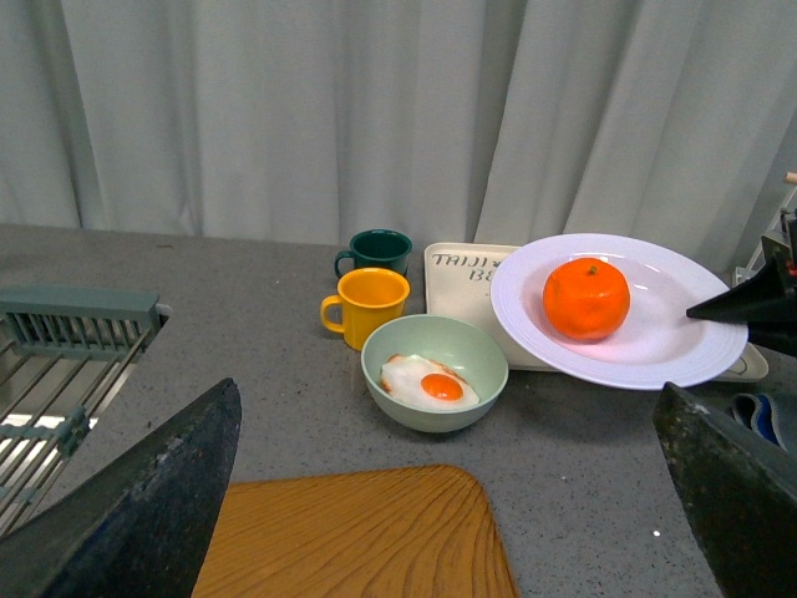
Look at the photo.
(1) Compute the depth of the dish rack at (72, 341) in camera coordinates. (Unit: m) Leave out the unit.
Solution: 0.620
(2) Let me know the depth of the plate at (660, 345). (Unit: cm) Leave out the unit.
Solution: 42.0
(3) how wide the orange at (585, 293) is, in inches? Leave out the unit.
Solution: 2.8
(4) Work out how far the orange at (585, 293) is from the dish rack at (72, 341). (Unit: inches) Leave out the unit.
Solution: 23.8
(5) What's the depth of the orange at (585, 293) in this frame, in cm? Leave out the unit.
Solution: 42.2
